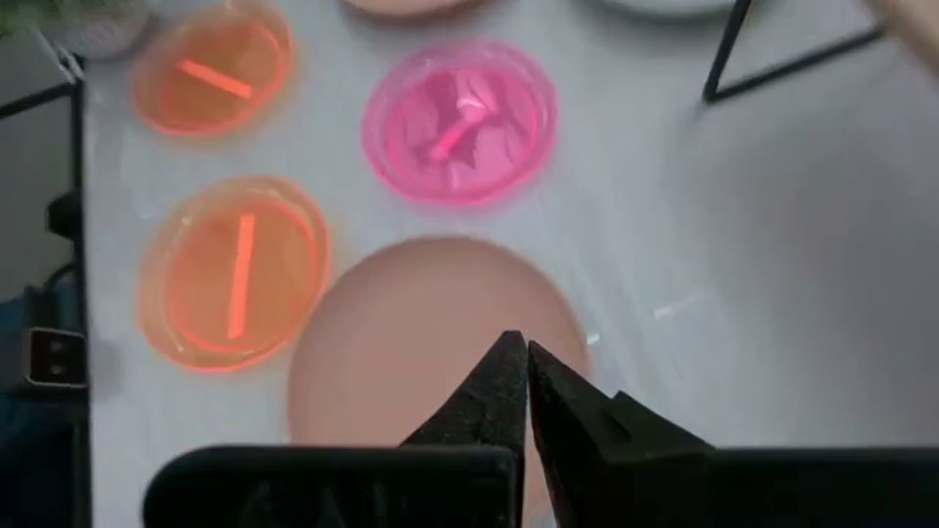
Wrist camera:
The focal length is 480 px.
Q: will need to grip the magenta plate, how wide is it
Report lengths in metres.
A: roughly 0.160 m
